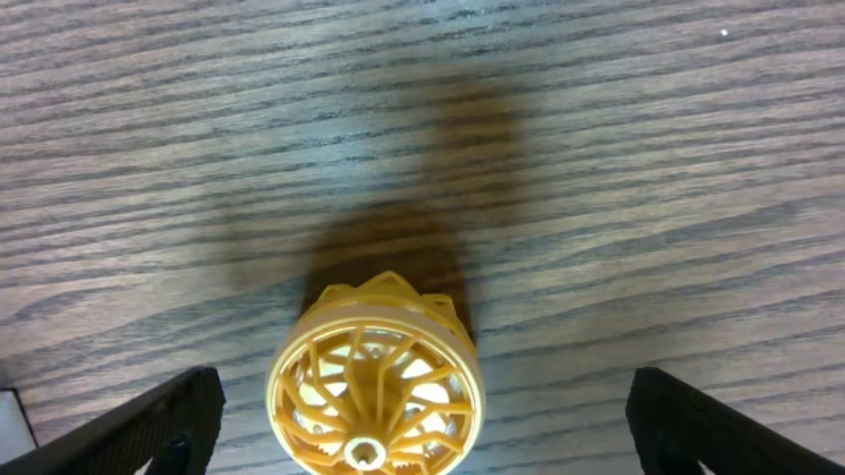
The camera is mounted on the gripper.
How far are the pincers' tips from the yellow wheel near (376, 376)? 1.0 cm
